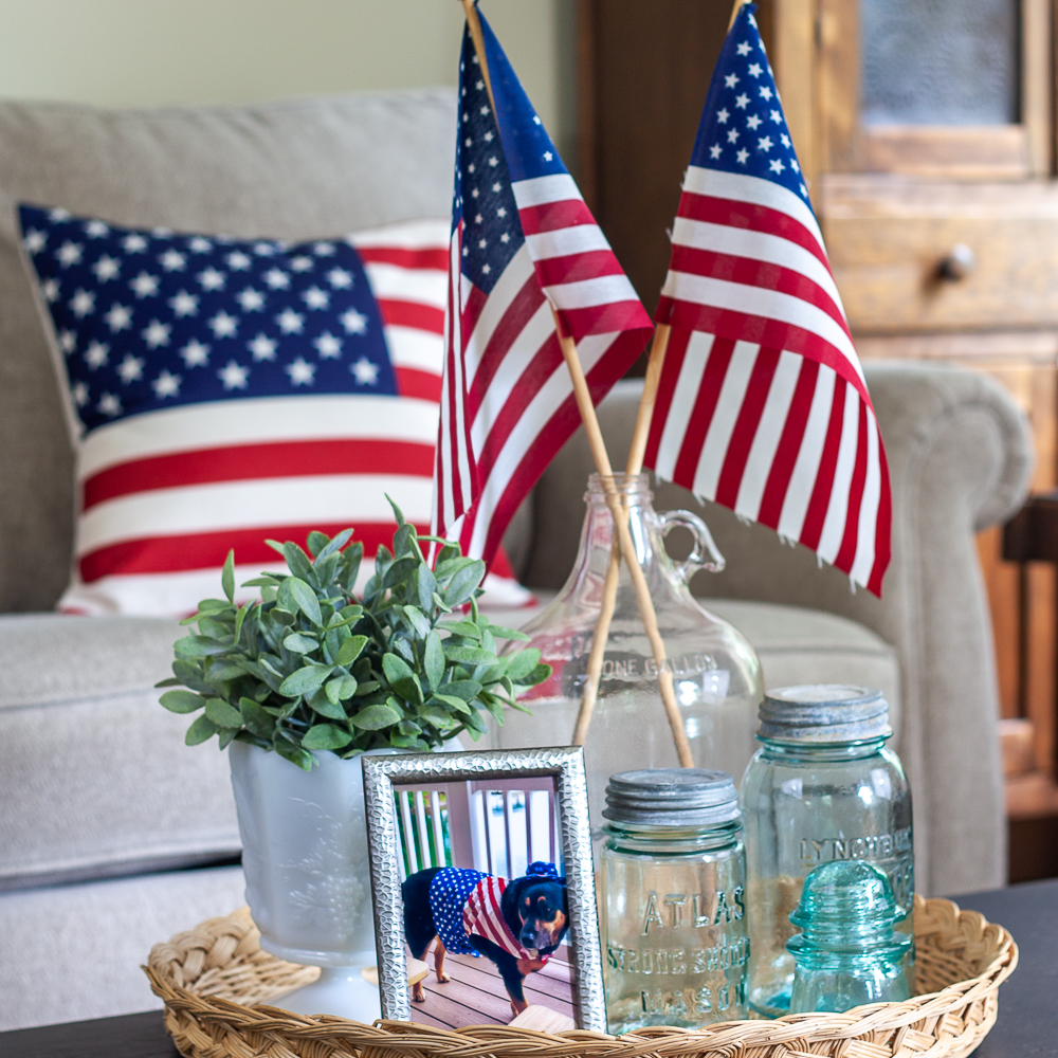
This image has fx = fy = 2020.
From the lens, the sofa cushion at pixel (790, 645) is about 1.76 metres away.
The distance from the camera to the framed photo is 1.11 metres.
The segment joining the american flag pillow at pixel (239, 396) and the sofa cushion at pixel (790, 645) has a length of 0.57 metres.
From the look of it, the american flag pillow is 1.92 metres from the camera.
For the spot at (971, 695) versus the white ceramic planter, the deeper object is the spot at (971, 695).
